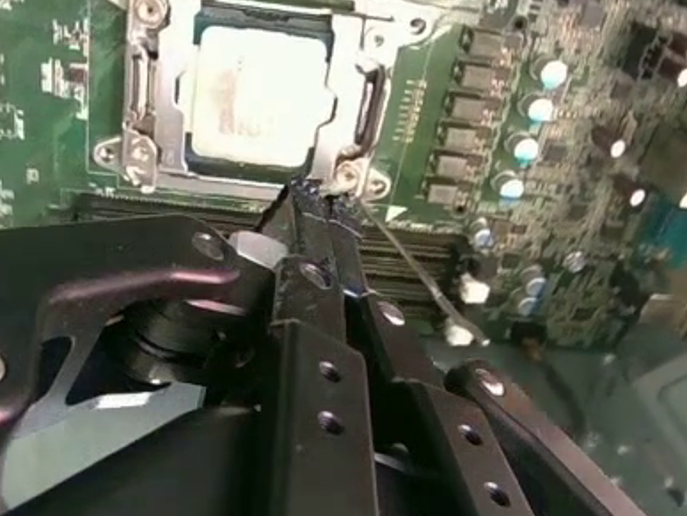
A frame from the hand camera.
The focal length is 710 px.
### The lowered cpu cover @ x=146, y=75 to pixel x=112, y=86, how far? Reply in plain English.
Just about 0.015 m.

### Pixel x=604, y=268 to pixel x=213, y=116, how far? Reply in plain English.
Just about 0.161 m.

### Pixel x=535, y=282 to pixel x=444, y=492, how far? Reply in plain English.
Just about 0.198 m.

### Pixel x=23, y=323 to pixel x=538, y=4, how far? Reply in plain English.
Just about 0.198 m.

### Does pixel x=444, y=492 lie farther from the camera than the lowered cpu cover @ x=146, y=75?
no

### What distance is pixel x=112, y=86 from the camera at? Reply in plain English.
Pixel x=112, y=86 sits about 0.220 m away.

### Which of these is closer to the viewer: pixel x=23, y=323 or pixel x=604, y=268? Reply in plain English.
Pretty sure it's pixel x=23, y=323.

